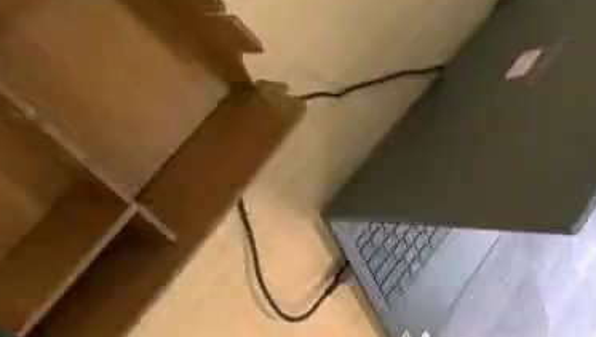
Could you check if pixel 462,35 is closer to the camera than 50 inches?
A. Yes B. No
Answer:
A
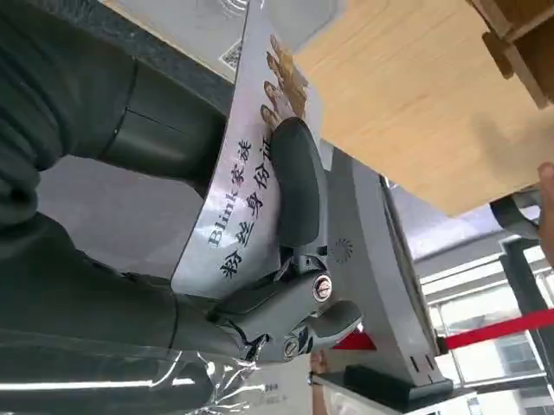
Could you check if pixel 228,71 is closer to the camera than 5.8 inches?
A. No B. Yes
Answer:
A
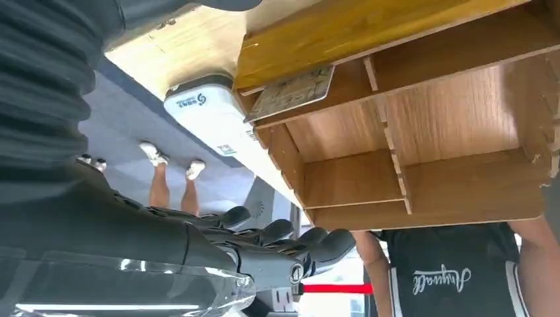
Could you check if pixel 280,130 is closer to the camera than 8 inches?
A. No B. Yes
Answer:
A
